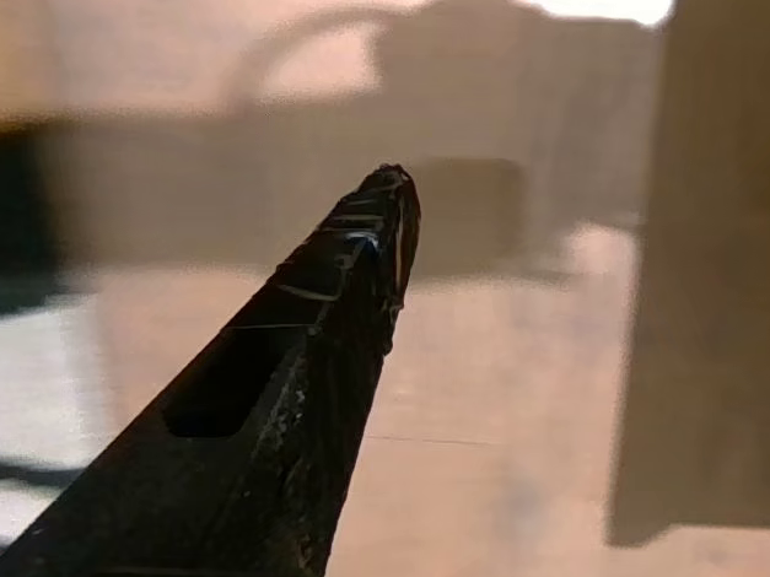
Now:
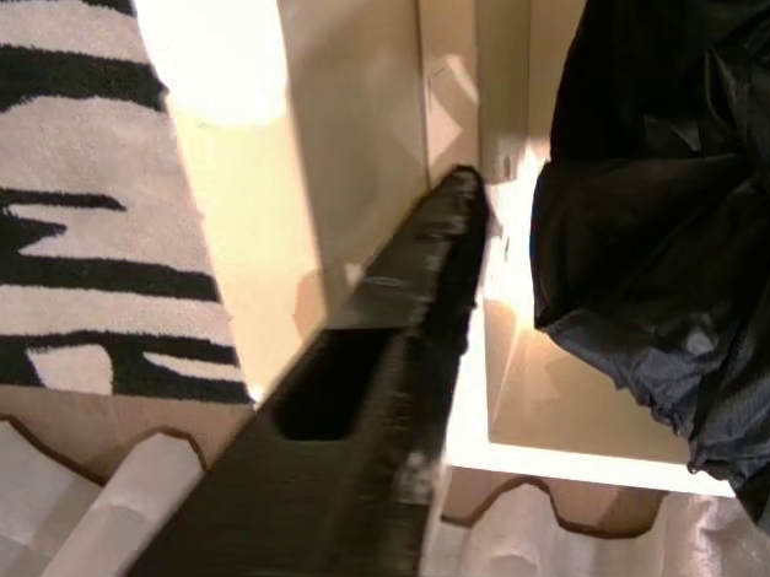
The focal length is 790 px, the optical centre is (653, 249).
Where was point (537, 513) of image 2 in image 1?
out of view
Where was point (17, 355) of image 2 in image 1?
out of view
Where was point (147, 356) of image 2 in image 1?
out of view
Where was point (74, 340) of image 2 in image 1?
out of view
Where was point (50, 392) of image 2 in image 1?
out of view
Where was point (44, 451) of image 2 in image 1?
out of view
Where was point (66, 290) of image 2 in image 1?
out of view
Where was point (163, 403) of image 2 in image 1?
out of view
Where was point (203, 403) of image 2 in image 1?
out of view
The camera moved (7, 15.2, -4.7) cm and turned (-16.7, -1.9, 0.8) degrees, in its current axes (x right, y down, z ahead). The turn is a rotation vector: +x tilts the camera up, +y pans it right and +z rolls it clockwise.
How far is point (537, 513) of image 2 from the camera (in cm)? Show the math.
In image 1: out of view, so can't triangulate
Estimated depth ≈ 70.8 cm
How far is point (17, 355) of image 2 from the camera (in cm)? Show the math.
In image 1: out of view, so can't triangulate
Estimated depth ≈ 70.9 cm
